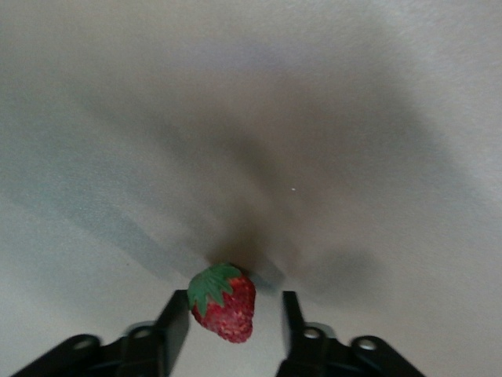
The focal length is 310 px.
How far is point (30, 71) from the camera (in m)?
0.119
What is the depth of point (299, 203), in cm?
13.1
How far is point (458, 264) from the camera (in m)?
0.137
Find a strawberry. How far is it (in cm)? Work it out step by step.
Position in the image: (222, 294)
Edges: (191, 280), (252, 316)
Apparent span = sqrt((252 - 191)^2 + (316 - 280)^2) = 71 px
Physical span: about 3.2 cm
Depth = focal length * physical span / apparent span = 310 * 3.2 / 71 = 14.0 cm
